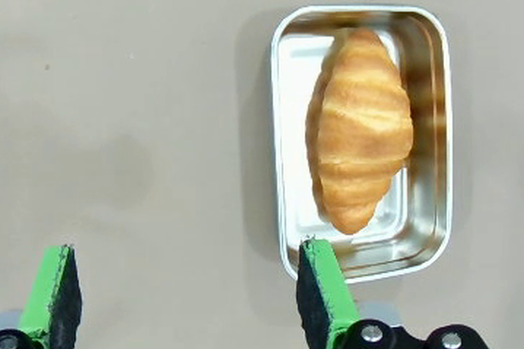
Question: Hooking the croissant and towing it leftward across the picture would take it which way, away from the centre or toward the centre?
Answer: toward the centre

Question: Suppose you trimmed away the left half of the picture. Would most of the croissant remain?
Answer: yes

